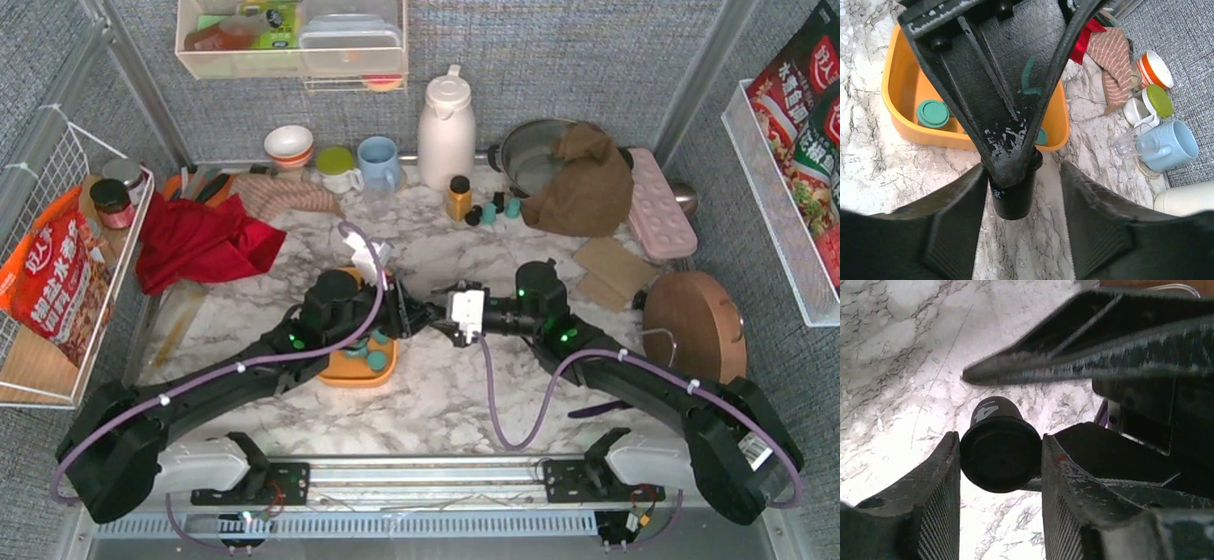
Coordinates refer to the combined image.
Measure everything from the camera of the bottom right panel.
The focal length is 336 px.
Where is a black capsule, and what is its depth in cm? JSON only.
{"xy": [1000, 460], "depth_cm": 14.5}
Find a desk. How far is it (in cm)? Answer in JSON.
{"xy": [862, 323], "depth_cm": 31.1}
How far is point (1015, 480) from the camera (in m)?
0.147
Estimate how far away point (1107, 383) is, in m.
0.185
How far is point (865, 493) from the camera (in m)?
0.273
